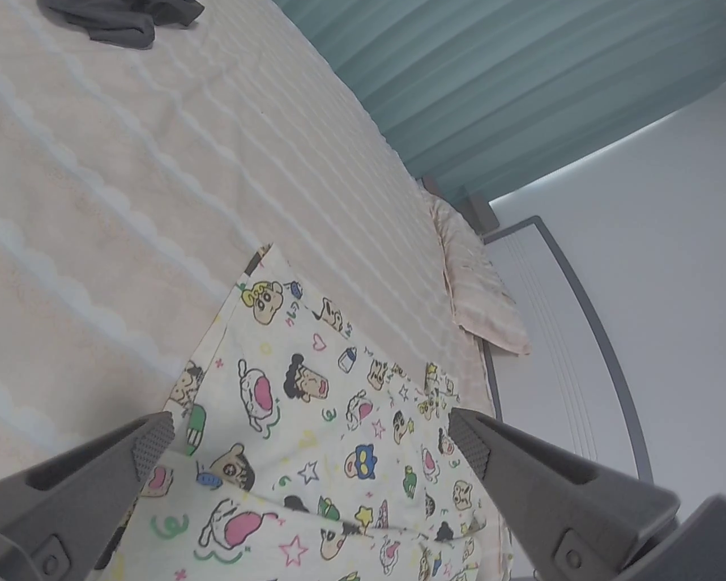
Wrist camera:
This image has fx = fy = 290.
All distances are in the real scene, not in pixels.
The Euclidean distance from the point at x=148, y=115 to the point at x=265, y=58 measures 42.2 cm.
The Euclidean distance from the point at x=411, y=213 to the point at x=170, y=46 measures 80.4 cm.
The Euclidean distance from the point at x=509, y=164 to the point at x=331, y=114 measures 129.2 cm.
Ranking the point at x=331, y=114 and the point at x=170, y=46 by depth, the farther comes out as the point at x=331, y=114.
